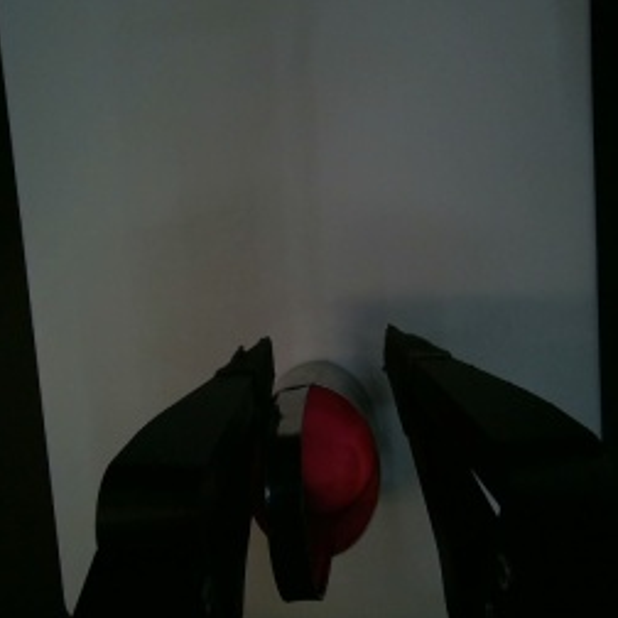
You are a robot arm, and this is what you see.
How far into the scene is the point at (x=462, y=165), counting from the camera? About 164 millimetres.
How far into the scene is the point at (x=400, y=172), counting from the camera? About 167 millimetres.
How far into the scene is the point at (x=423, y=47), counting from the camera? About 163 millimetres.
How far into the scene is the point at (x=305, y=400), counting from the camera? About 130 millimetres.
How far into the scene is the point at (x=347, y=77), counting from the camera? About 167 millimetres.
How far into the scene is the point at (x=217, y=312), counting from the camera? About 182 millimetres.
